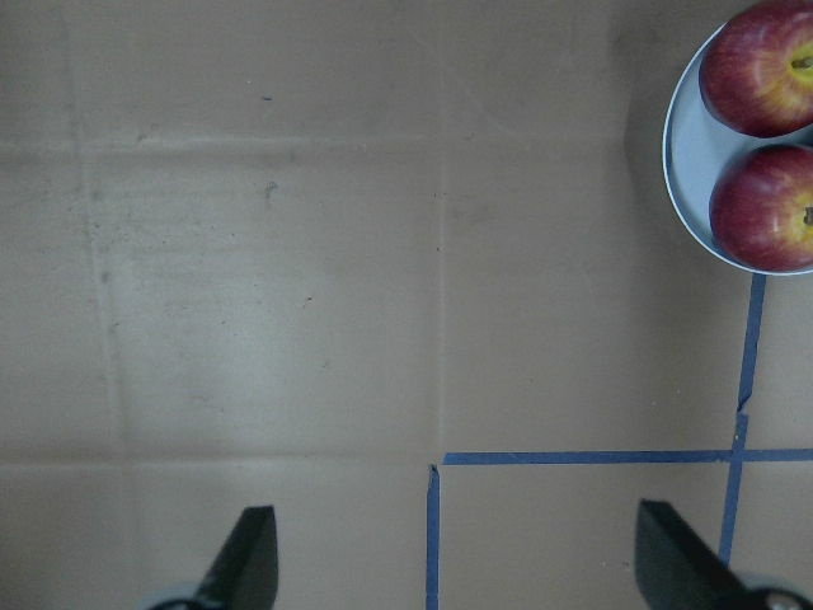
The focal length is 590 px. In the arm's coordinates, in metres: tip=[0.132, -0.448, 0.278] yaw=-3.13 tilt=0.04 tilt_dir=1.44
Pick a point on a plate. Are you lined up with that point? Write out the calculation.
Plate: pixel (680, 167)
Going straight down, the gripper lands at: (428, 326)
Gap right in the image ≈ 0.174 m
Gap up in the image ≈ 0.110 m
Image right, in the arm's axes = (cos(yaw), sin(yaw)) = (cos(-3.13), sin(-3.13)) = (-1.000, -0.012)
Image up, in the arm's axes = (-sin(yaw), cos(yaw)) = (0.012, -1.000)
Move = gap right × image right + gap up × image up = 0.174 × (-1.000, -0.012) + 0.110 × (0.012, -1.000) = (-0.173, -0.112) m
Goal = tip + move = (0.132, -0.448) + (-0.173, -0.112) = (-0.041, -0.560) m
Distance to move = √((-0.173)² + (-0.112)²) = 0.206 m
Lined up (within 0.02 m)? 0.206 ≥ 0.02, so no
